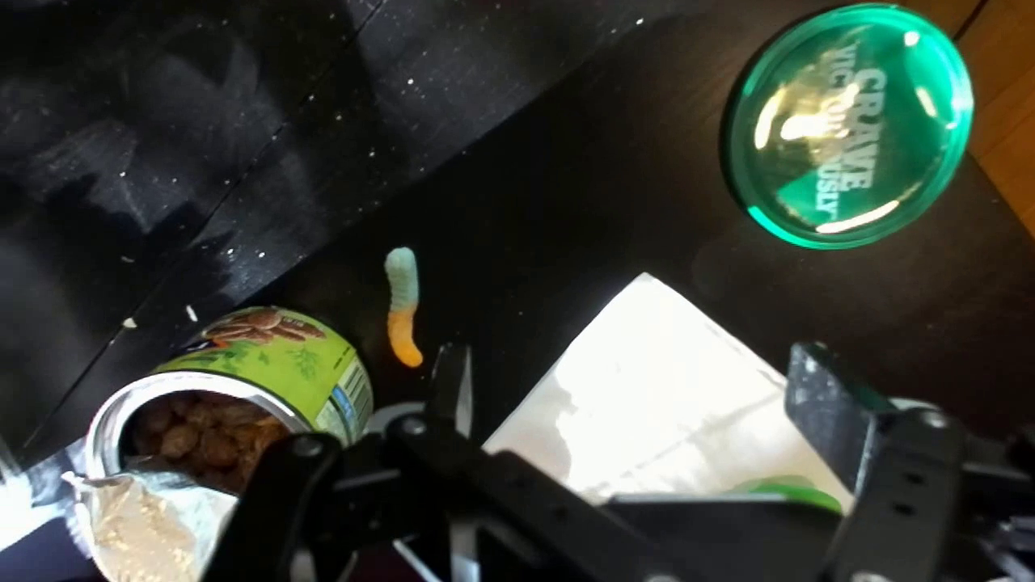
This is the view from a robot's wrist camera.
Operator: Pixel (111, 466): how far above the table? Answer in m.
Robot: 0.062
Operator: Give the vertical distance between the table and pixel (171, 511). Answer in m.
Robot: 0.072
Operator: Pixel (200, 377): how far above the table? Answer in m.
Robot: 0.063
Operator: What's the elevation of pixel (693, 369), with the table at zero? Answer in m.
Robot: 0.000
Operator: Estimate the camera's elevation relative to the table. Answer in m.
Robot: 0.234
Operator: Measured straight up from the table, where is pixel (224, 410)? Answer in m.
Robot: 0.039
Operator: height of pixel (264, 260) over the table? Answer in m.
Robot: 0.000
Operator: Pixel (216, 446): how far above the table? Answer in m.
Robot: 0.041
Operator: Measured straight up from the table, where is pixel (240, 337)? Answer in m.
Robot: 0.037
